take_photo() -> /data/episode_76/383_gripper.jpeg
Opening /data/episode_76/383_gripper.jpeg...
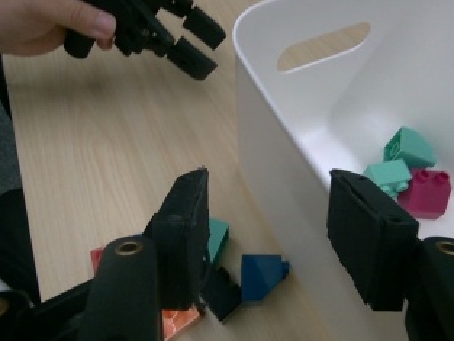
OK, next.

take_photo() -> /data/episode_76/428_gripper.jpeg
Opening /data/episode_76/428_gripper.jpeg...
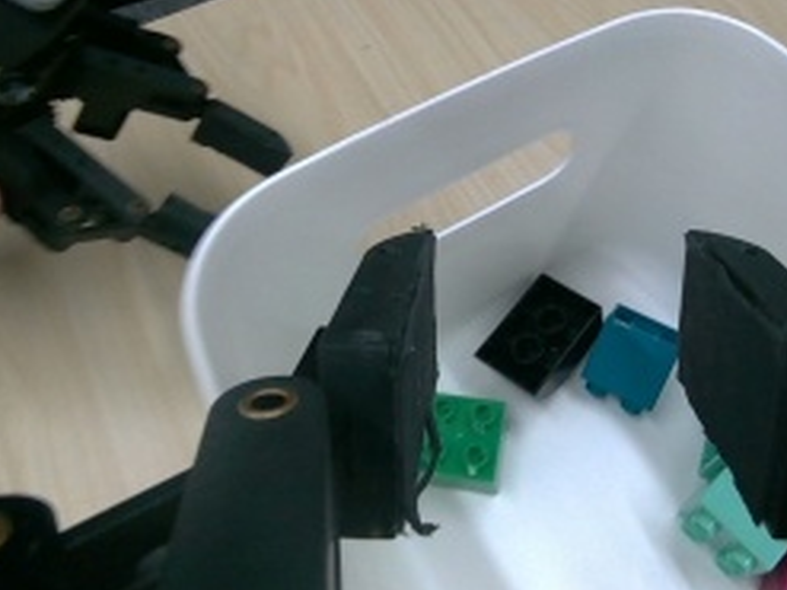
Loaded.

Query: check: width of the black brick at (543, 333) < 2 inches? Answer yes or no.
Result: yes
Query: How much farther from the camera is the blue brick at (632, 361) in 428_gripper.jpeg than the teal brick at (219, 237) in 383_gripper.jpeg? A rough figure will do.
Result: 2 inches
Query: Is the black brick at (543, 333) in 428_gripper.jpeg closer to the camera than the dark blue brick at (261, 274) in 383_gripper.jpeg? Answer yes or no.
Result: no
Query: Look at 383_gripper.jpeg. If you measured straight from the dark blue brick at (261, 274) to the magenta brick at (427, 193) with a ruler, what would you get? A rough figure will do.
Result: 6 inches
